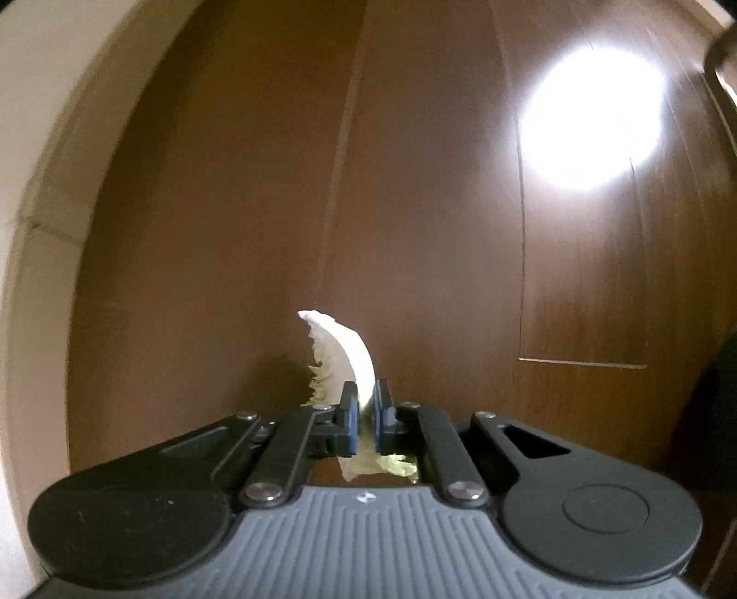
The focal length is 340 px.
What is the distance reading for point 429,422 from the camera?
95mm

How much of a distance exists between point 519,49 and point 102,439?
568mm

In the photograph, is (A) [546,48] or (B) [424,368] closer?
(B) [424,368]

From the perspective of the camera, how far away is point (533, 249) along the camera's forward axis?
250 mm

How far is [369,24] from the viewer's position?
0.27 meters

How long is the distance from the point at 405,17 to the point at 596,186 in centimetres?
26.6

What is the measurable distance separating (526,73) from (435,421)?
359mm

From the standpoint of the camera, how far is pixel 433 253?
0.25 metres

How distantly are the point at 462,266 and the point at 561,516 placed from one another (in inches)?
8.39

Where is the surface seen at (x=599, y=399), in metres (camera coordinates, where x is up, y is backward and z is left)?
(-0.078, -0.239, -0.197)

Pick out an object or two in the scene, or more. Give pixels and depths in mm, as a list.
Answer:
- dark wood floor [414,207]: 250 mm
- lamp glare [594,120]: 270 mm

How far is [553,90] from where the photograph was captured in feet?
0.89

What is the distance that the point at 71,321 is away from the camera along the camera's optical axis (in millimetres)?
225

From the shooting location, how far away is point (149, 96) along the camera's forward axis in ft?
0.79

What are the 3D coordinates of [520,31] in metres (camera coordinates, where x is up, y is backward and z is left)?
(0.327, -0.281, -0.181)

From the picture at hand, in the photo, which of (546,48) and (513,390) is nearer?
(513,390)

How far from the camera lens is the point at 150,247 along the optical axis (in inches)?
9.40

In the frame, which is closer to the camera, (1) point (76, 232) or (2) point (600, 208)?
(1) point (76, 232)
